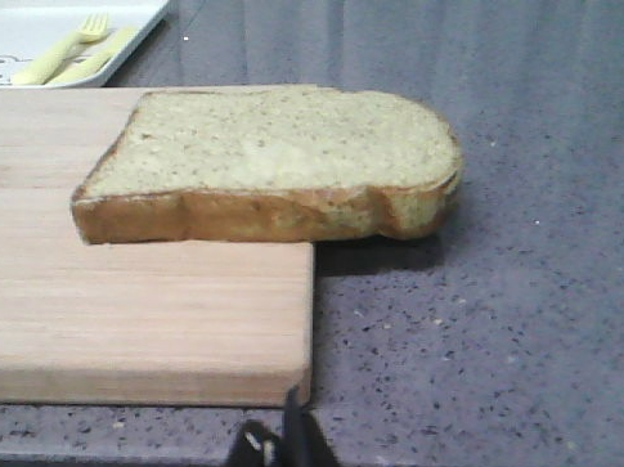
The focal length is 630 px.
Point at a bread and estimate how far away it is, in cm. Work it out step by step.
Position in the image: (287, 164)
Edges: (96, 165), (460, 162)
Size in pixels = √((460 - 96)² + (165 - 162)²) = 364 px
True size ≈ 14.0 cm
Depth = focal length · true size / size in pixels = 630 · 14.0 / 364 = 24.2 cm
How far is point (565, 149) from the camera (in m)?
0.323
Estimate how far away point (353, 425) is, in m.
0.179
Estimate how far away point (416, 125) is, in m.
0.271
